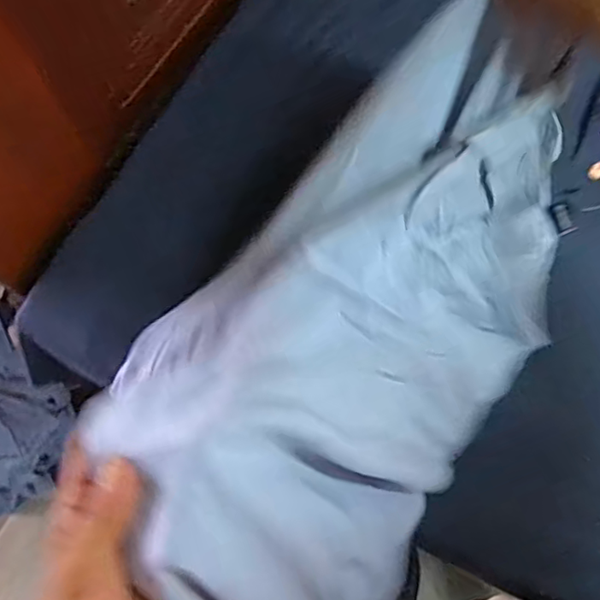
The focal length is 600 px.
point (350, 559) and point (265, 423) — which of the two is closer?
point (265, 423)

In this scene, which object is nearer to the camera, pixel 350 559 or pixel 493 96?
pixel 350 559

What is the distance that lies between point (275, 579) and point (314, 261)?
0.17 metres

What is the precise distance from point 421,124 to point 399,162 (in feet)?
0.09

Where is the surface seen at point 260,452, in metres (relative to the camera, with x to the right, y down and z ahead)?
(-0.018, 0.070, 0.274)

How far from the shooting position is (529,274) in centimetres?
45.7

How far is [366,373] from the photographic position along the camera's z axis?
13.48 inches

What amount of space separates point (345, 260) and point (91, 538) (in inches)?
7.92

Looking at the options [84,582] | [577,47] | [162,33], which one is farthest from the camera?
[162,33]

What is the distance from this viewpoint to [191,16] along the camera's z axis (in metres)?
0.56

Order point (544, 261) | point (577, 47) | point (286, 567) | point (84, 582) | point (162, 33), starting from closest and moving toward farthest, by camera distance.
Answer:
1. point (84, 582)
2. point (286, 567)
3. point (577, 47)
4. point (544, 261)
5. point (162, 33)

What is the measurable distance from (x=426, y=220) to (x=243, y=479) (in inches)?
8.00

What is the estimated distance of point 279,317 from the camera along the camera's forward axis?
343 mm

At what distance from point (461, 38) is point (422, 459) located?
0.27m

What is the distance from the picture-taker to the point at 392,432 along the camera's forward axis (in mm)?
356

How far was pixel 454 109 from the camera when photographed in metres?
0.39

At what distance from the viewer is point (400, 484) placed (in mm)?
360

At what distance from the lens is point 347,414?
328 millimetres

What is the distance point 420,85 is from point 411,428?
0.724 ft

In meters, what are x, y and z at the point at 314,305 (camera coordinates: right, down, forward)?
(0.009, 0.004, 0.350)

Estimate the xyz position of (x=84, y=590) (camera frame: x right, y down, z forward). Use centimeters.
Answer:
(-8.8, 12.0, 24.9)

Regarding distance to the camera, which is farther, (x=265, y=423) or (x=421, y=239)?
(x=421, y=239)

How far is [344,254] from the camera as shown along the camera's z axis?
1.191 ft
